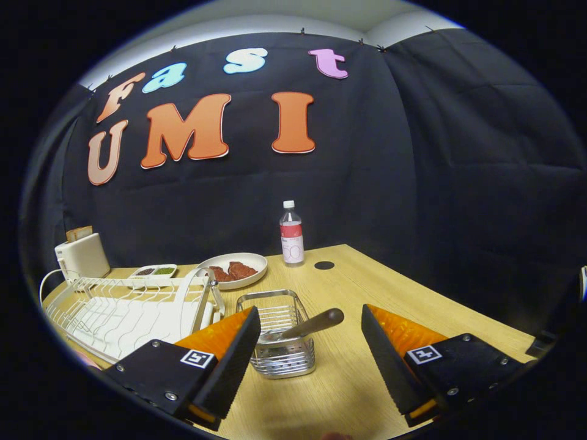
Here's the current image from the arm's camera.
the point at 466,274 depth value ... 52 cm
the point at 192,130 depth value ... 57 cm
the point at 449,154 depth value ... 55 cm
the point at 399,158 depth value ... 71 cm
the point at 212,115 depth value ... 58 cm
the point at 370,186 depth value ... 73 cm
